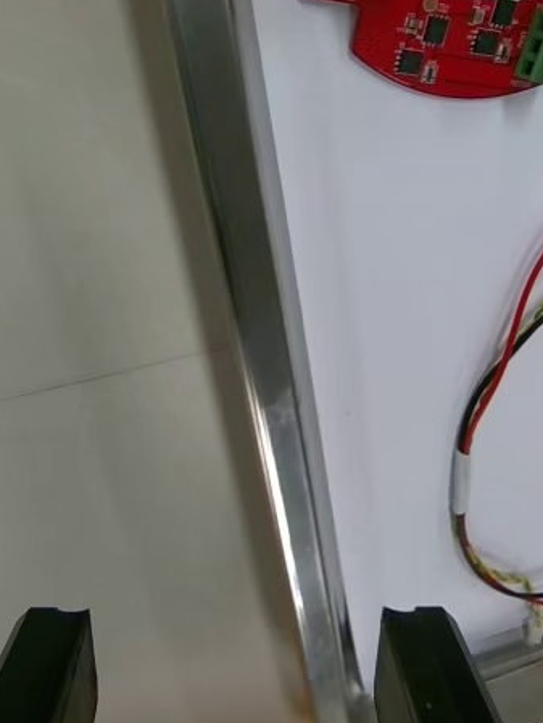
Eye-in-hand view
Prompt: What's the depth to the metal tray at [245, 269], in inches? A rough figure will do. Digits only.
Response: 6

Prompt: dist the metal tray at [245, 269] to the point at [310, 95], in inches? A rough figure will do. Digits only.
Response: 2

Prompt: Which is further into the scene, the point at [364, 369] or the point at [253, 627]?
Response: point at [253, 627]

